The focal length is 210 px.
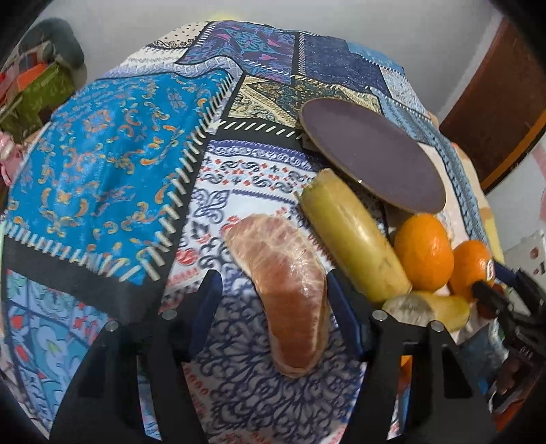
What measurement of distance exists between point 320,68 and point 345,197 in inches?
13.42

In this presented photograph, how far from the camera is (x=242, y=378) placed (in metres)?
0.094

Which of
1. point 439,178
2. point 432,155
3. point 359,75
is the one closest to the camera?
point 439,178

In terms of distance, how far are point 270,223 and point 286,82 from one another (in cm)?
25.5

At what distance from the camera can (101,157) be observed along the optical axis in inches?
4.94

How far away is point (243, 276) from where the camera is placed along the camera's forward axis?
5.04 inches

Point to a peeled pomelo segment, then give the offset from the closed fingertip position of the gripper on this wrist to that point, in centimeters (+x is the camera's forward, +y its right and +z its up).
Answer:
(285, 290), offset (-2.6, 0.6, -0.2)

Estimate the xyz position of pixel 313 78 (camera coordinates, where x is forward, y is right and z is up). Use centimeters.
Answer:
(29.9, 6.9, 24.5)

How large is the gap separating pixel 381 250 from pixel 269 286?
0.240 feet

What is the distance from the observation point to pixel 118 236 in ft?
0.347

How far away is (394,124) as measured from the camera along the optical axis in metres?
0.247

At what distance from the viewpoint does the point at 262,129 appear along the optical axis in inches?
7.58

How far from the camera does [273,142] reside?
0.606 ft

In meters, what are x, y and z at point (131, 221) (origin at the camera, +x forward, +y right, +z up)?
(0.122, -0.098, -0.001)

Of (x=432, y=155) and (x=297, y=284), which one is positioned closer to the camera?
(x=297, y=284)

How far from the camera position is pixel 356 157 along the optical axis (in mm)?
198

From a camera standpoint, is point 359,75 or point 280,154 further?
point 359,75

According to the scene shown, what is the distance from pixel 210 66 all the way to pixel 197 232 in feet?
0.754
